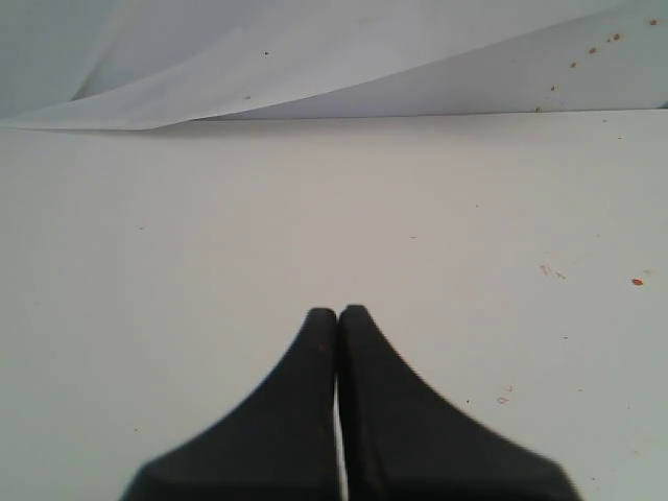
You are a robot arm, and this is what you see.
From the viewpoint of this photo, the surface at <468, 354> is 33.3 cm away.
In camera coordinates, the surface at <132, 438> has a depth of 29.3 cm.
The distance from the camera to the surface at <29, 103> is 64.8 cm.
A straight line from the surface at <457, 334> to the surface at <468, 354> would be 1.7 cm long.
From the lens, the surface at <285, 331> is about 35.6 cm away.
